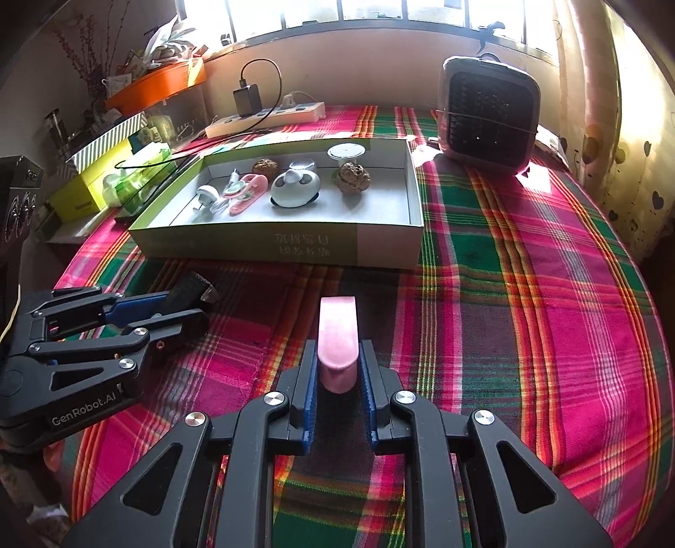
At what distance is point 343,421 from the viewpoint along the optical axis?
11.0cm

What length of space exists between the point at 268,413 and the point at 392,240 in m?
0.111

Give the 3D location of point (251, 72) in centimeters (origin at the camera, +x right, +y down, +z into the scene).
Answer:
(-20.9, -52.1, 46.1)

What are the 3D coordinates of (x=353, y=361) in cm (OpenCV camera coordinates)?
(0.8, 3.2, 10.4)

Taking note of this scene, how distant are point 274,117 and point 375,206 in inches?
13.42

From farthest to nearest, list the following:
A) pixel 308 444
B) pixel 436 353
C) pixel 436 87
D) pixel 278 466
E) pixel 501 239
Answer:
pixel 436 87 → pixel 501 239 → pixel 436 353 → pixel 278 466 → pixel 308 444

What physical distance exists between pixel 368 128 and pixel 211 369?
386mm

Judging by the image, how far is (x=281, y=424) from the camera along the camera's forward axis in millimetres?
71

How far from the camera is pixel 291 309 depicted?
153 millimetres

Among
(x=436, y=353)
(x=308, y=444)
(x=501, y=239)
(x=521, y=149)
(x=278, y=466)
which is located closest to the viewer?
(x=308, y=444)

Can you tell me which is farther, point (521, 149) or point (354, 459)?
point (521, 149)

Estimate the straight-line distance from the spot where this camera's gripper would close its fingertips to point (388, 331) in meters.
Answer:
0.031

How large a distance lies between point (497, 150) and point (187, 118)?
0.669m

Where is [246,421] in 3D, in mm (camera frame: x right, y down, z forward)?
(-27, 41, 66)

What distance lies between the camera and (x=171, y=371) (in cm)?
13.1

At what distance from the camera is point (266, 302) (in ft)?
0.519

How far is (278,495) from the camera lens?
0.284 ft

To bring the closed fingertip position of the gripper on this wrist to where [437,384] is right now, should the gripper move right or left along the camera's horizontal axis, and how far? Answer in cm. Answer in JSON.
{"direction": "right", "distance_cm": 5.0}

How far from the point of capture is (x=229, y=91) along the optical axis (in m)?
0.501

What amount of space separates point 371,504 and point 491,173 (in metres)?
0.319

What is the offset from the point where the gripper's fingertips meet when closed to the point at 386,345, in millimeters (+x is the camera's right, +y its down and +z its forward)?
(26, -4, 4)

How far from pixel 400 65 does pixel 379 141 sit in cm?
38.2

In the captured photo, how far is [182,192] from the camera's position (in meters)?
0.239

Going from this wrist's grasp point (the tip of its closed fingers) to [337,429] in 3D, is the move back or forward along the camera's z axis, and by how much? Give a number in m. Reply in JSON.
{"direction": "back", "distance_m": 0.022}

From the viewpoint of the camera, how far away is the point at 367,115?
40.9 cm

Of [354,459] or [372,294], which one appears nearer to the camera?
[354,459]

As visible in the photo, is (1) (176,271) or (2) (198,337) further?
(1) (176,271)
